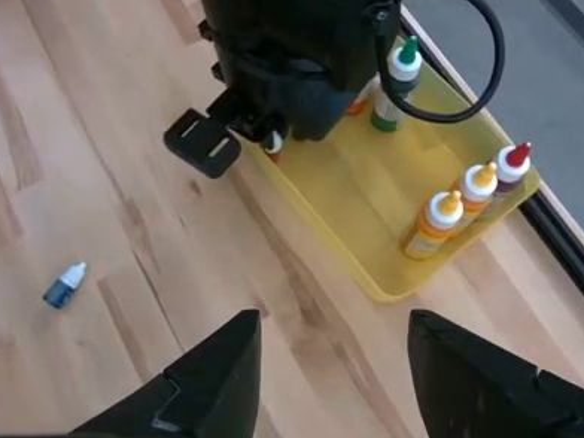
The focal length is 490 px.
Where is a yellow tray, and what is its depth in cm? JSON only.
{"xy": [358, 179], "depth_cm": 50.3}
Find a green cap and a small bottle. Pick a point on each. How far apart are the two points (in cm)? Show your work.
Green cap: pixel (408, 52), depth ≈ 42.6 cm
Small bottle: pixel (441, 213), depth ≈ 38.9 cm
Gap in the image plane ≈ 14.6 cm
Depth gap = 42.6 - 38.9 = 3.7 cm
Total distance = sqrt(gap in the image plane^2 + depth gap^2) = sqrt(14.6^2 + 3.7^2) = 15.1 cm
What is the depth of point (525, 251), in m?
0.479
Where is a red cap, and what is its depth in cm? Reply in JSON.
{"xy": [517, 157], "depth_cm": 39.8}
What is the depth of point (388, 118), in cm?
50.1
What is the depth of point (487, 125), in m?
0.493
